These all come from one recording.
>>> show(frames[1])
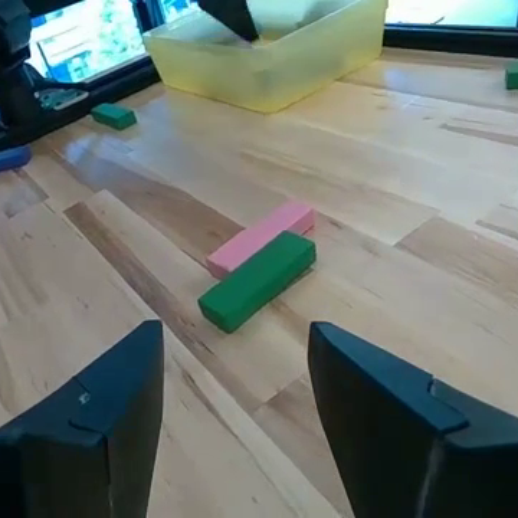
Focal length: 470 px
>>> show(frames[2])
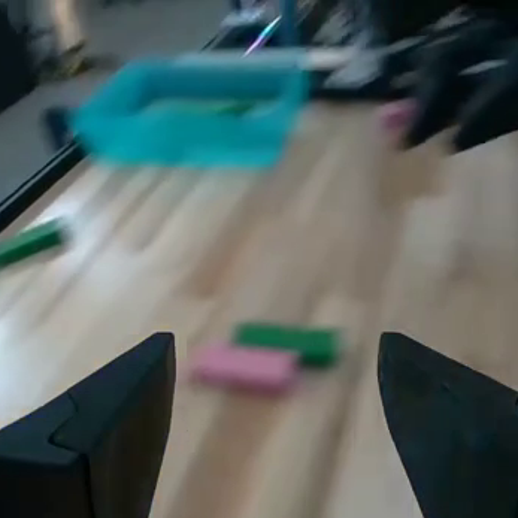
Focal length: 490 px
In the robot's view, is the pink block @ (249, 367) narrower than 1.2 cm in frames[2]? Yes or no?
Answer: No.
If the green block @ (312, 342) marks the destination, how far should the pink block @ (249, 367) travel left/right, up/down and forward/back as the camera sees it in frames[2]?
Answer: Right by 4.3 cm, then up by 1.6 cm, then forward by 0.7 cm.
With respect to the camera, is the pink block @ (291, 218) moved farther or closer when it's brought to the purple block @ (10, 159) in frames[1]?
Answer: Farther.
